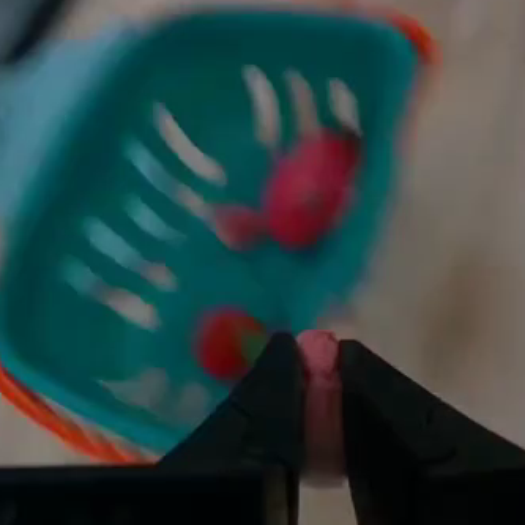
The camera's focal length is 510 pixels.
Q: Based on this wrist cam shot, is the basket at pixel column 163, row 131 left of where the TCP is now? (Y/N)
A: Y
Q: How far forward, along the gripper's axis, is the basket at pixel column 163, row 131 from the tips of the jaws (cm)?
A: 22.5cm
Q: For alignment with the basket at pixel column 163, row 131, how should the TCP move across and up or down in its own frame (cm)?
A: left 7.6cm and up 3.3cm
